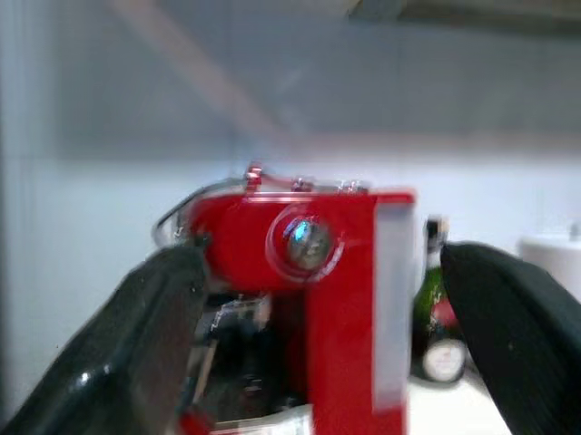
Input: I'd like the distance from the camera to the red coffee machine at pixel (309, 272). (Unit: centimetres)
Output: 36 centimetres
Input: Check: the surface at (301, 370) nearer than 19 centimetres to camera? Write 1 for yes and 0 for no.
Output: 0
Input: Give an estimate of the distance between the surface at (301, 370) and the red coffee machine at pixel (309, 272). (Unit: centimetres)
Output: 12 centimetres
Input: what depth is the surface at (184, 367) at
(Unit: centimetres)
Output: 8 centimetres
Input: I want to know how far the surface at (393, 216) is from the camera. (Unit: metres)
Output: 0.39 metres
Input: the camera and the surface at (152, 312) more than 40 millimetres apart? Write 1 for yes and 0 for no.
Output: 1
